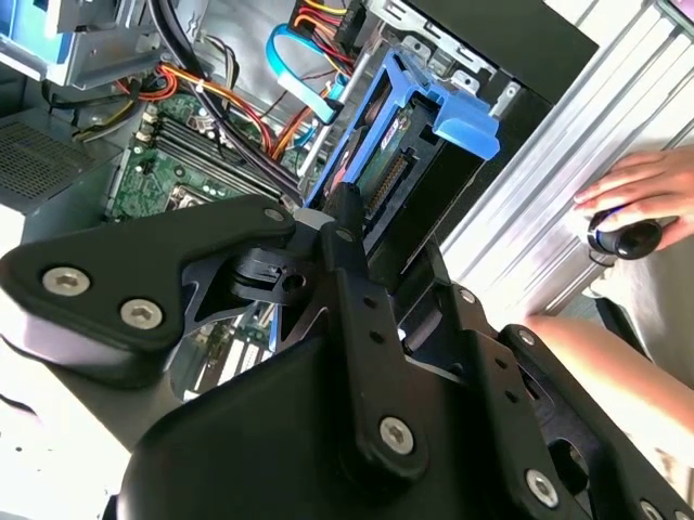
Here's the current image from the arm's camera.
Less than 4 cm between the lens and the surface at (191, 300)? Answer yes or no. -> no
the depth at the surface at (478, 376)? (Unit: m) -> 0.089 m
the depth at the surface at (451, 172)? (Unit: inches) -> 5.3 in
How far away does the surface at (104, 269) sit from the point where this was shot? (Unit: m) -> 0.073 m
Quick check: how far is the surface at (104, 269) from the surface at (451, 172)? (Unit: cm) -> 10.0 cm
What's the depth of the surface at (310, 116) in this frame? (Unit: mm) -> 344 mm
